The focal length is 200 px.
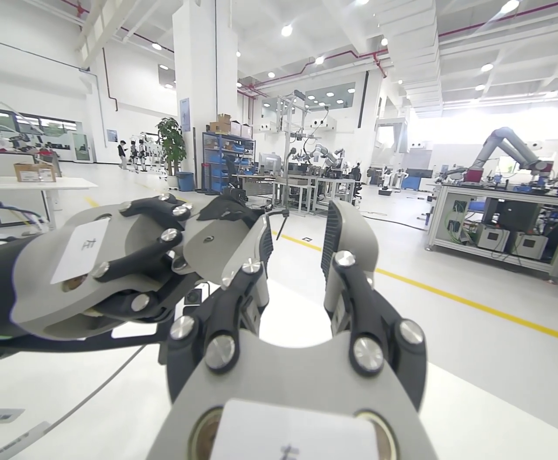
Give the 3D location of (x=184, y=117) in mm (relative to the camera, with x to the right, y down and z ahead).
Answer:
(-2590, -2262, 4490)

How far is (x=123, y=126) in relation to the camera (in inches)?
237.95

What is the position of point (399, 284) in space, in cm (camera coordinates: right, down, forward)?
(100.3, 66.9, 186.2)

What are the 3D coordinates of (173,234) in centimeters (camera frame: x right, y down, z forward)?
(-6.6, 1.0, 10.5)

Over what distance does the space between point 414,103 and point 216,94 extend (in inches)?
225.27

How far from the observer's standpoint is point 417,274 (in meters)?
2.058

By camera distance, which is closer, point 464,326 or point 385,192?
point 464,326

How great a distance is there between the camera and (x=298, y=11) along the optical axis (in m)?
4.219

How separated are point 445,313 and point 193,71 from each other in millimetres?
5697

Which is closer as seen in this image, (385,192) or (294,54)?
(294,54)

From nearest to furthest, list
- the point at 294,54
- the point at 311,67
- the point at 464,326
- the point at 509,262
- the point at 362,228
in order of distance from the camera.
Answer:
1. the point at 362,228
2. the point at 464,326
3. the point at 509,262
4. the point at 294,54
5. the point at 311,67

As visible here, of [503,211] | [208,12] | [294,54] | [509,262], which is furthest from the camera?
[294,54]

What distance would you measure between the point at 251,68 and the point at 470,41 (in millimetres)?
5466

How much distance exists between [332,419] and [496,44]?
274.78 inches

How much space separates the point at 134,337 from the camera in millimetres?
168

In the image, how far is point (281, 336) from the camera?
412 millimetres

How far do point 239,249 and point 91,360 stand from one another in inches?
17.34

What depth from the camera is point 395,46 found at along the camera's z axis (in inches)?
162.47

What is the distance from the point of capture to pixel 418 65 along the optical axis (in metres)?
4.539

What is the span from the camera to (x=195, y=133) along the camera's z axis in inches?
172.58

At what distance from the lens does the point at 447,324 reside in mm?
1415

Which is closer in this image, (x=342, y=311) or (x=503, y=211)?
(x=342, y=311)

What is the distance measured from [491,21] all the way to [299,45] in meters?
4.019
